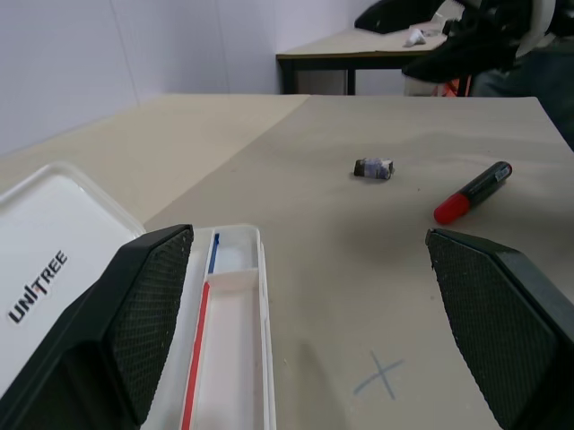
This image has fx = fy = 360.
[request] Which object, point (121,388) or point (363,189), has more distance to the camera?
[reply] point (363,189)
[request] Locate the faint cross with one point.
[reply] (380,373)
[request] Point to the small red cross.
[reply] No small red cross in this image.
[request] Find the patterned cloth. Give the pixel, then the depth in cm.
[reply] Patterned cloth not visible.
